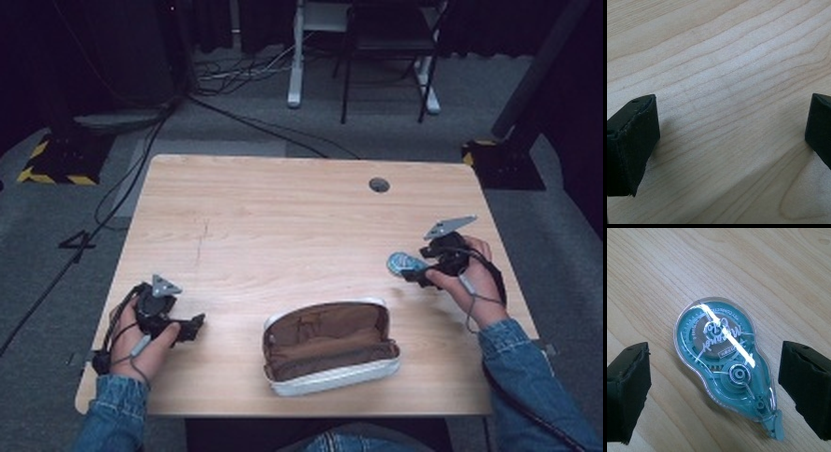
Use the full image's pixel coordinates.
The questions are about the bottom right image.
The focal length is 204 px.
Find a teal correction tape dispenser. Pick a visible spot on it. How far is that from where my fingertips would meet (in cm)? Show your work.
Where the fingertips would meet: at (713, 351), depth ≈ 11.2 cm
Teal correction tape dispenser: at (724, 363), depth ≈ 12.0 cm
Ahead = object depth − fingertip depth = 12.0 − 11.2 = 0.8 cm
Right of the fingertips ≈ 0.7 cm
Down from the fingertips ≈ 0.8 cm
Straight-line distance = √(ahead² + right² + down²) = √(0.8² + 0.7² + 0.8²) = 1.3 cm
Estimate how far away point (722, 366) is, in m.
0.120
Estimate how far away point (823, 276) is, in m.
0.156
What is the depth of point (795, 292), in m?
0.151
